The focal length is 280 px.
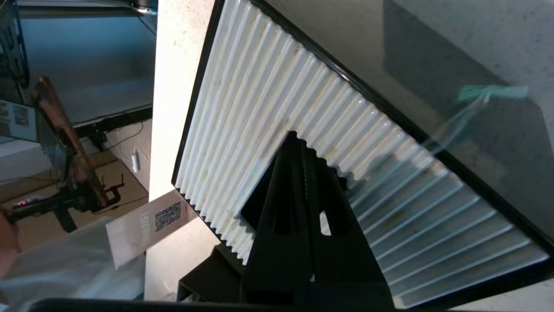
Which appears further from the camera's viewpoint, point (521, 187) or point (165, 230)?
point (165, 230)

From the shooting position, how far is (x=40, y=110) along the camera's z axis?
3.469ft

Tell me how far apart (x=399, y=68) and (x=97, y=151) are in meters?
3.246

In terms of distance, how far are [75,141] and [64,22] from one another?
0.552 metres

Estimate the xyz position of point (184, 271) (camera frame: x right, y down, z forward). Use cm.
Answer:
(-22.9, 27.4, 67.4)

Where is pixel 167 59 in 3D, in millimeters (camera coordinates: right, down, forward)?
(-152, -134, 381)

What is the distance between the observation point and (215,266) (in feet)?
1.564

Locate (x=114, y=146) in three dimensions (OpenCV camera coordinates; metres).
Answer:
(-1.626, -0.111, 2.758)

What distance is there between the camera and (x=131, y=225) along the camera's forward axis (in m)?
0.358

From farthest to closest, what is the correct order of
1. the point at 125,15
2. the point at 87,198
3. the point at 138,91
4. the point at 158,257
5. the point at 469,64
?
1. the point at 138,91
2. the point at 125,15
3. the point at 87,198
4. the point at 158,257
5. the point at 469,64

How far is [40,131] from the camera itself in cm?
115.7

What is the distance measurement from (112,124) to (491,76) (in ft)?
4.678

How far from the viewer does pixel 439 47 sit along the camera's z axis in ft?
0.623

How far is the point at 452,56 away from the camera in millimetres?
187

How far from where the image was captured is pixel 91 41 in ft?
4.187

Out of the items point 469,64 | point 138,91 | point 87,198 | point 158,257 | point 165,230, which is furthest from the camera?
point 138,91

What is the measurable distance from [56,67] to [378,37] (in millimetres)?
1515

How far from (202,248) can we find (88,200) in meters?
0.822

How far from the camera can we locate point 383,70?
0.707 feet

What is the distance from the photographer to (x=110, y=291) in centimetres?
88.7

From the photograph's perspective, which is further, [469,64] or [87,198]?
[87,198]

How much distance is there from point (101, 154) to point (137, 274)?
7.462 feet

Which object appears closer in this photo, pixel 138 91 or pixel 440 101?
pixel 440 101
